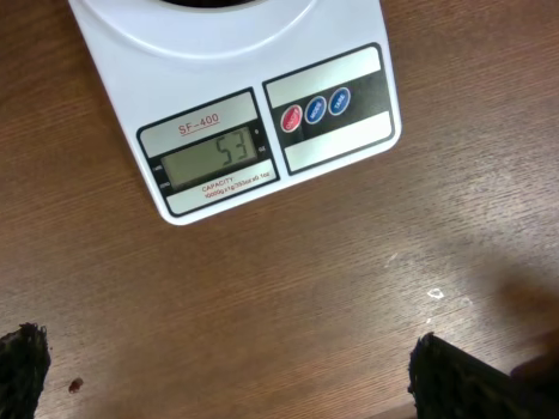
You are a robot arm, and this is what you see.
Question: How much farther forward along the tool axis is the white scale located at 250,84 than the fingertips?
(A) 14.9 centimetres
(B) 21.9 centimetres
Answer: A

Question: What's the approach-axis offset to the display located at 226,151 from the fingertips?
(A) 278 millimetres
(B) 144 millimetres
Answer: B

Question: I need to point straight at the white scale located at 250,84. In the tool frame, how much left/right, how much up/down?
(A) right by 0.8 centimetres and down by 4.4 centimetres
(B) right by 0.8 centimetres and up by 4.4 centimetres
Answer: B

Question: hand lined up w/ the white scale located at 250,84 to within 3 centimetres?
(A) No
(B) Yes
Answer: A

